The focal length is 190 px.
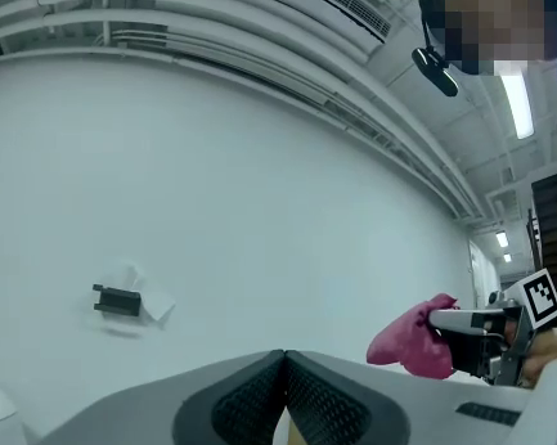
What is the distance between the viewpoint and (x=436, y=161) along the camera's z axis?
1657mm

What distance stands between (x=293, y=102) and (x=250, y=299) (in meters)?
1.310

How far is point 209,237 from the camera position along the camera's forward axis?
2.717 feet

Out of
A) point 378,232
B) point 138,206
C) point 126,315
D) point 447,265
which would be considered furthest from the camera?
point 447,265

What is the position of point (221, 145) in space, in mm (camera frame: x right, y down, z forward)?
(-300, -414, 1016)

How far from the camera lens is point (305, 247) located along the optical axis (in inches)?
40.70

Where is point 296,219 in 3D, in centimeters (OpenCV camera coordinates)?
(9.8, -1.9, 106.8)

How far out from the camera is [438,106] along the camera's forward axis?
1.410 m

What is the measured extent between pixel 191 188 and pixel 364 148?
5.024 feet

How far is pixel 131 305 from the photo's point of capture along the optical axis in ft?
1.900

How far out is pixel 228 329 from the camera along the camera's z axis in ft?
2.378

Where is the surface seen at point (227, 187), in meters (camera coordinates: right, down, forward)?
(-0.251, -0.177, 0.949)

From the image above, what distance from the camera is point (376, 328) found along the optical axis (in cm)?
108.1

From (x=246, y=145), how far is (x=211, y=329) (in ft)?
3.133

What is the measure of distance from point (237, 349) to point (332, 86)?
5.344ft

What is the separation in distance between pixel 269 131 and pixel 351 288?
3.621 ft

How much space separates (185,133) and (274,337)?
3.655ft

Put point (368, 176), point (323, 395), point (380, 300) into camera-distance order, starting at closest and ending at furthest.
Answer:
point (323, 395) < point (380, 300) < point (368, 176)

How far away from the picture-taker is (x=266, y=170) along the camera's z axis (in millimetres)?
1091

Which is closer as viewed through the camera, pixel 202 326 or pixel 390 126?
pixel 202 326

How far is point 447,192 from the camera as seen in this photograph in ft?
6.759

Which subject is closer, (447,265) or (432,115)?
(432,115)

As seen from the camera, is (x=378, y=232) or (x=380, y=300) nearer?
(x=380, y=300)
